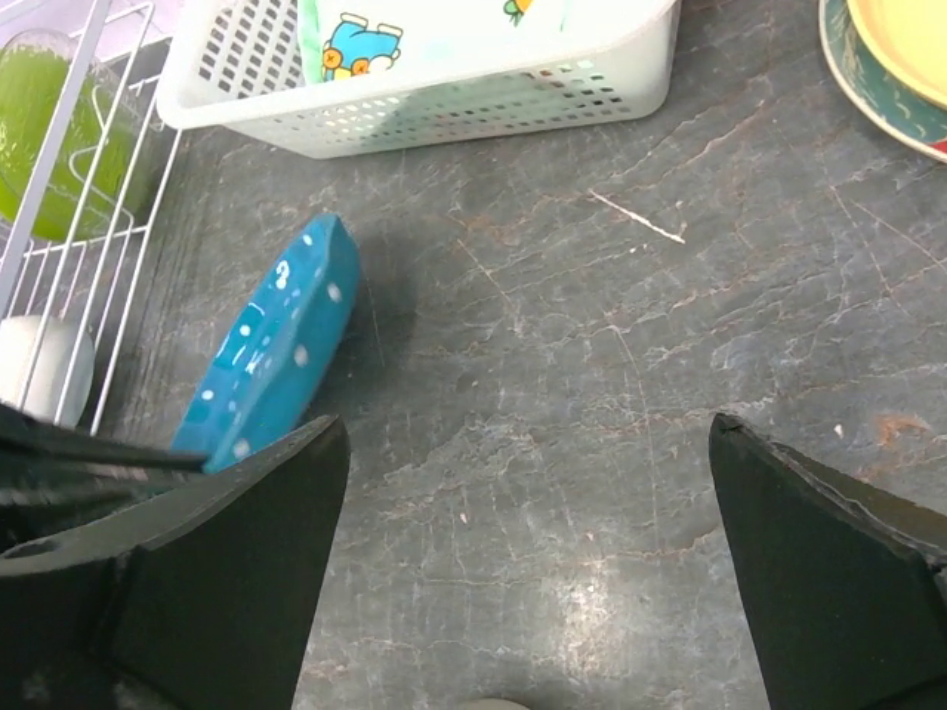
you're the gripper. is the blue dotted scalloped plate @ (268, 366) less than 0.3 meters from your fingertips? True or false? true
Does the white basket @ (591, 80) lie on the left-hand or right-hand side of the gripper? right
how much further does the gripper need to advance to be level with the white basket @ (591, 80)
Use m. Just the number. 0.224
